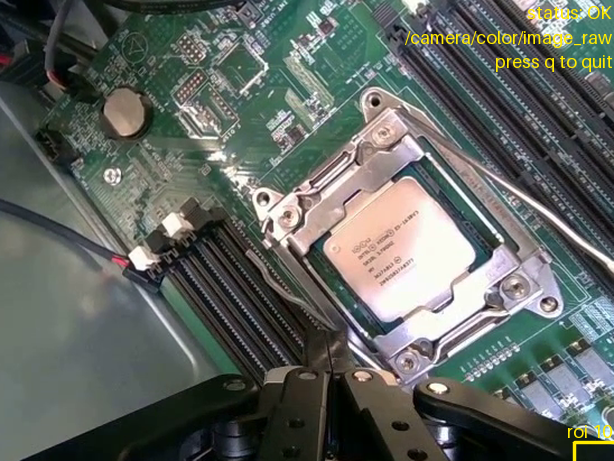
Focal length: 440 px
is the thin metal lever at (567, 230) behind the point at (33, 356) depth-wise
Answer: Yes.
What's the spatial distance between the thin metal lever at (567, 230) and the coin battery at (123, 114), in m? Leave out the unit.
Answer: 0.173
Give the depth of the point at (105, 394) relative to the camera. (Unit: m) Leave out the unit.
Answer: 0.138
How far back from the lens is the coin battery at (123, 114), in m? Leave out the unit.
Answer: 0.180
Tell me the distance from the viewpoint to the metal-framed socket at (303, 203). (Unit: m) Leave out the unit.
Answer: 0.168
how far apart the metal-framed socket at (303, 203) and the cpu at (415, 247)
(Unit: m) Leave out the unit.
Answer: 0.044
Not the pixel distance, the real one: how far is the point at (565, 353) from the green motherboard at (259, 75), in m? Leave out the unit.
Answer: 0.151
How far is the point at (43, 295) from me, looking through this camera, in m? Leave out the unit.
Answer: 0.143
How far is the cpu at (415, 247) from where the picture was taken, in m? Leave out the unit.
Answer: 0.157
